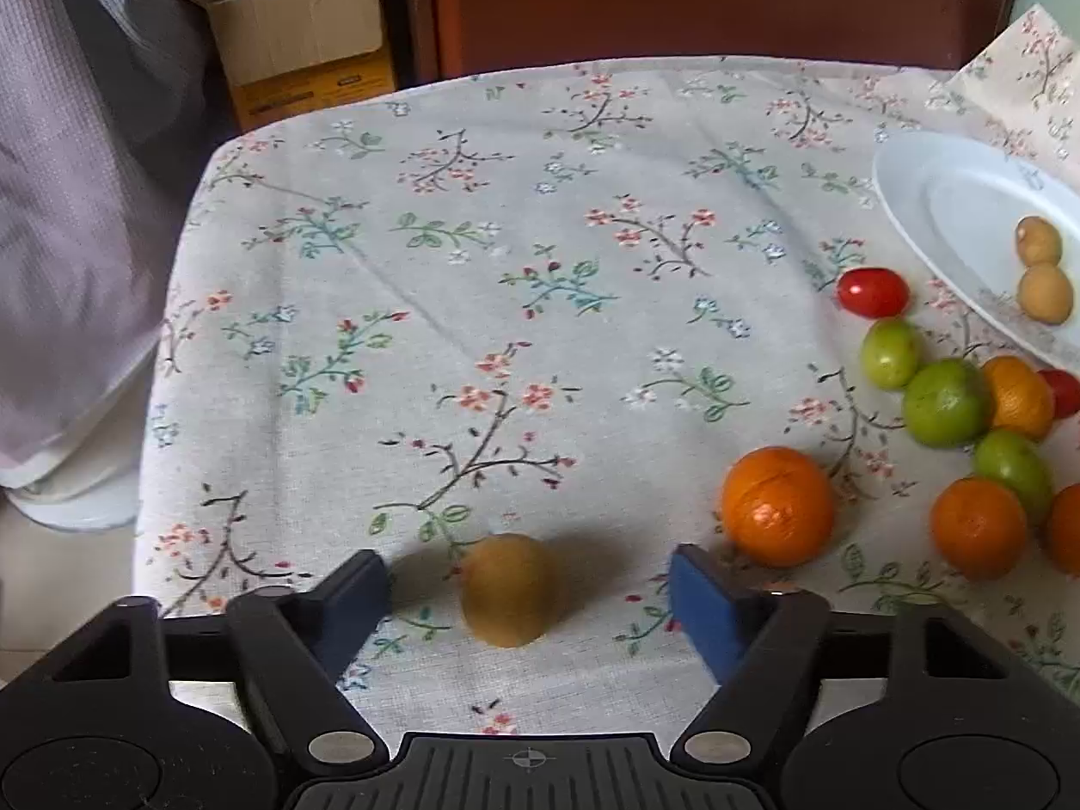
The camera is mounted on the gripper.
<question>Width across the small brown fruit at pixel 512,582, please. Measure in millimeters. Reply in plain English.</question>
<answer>A gripper closing on the small brown fruit at pixel 512,582 needs an opening of about 23 millimeters.</answer>
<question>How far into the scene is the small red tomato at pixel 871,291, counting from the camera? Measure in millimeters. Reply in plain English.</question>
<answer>Seen from the camera, the small red tomato at pixel 871,291 lies at a depth of 221 millimeters.</answer>
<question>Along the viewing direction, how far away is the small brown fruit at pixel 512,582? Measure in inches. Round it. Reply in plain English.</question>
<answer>The small brown fruit at pixel 512,582 is at a depth of 6 inches.</answer>
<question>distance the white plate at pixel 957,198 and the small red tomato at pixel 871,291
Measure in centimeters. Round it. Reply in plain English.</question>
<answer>The distance separating the white plate at pixel 957,198 and the small red tomato at pixel 871,291 is roughly 14 centimeters.</answer>
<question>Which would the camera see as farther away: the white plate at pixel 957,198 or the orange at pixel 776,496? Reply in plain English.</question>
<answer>Given the white plate at pixel 957,198 and the orange at pixel 776,496, the farther one from the lens is the white plate.</answer>
